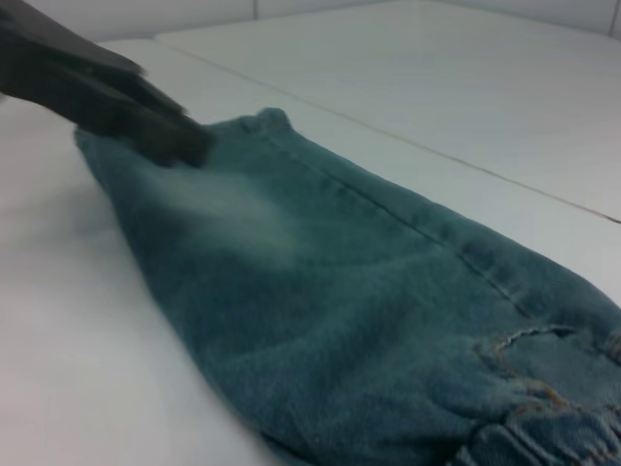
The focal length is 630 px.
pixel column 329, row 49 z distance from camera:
34.8 in
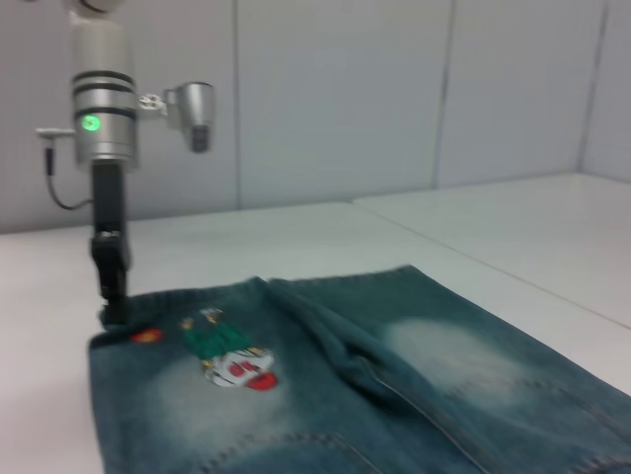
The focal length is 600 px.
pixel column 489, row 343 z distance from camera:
22.1 in
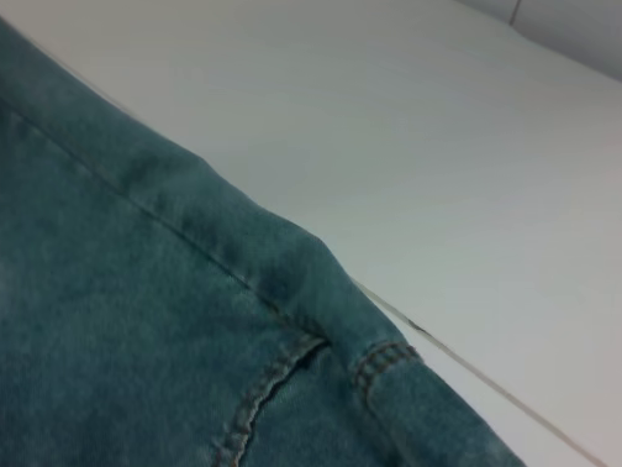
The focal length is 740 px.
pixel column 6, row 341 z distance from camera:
13.9 in
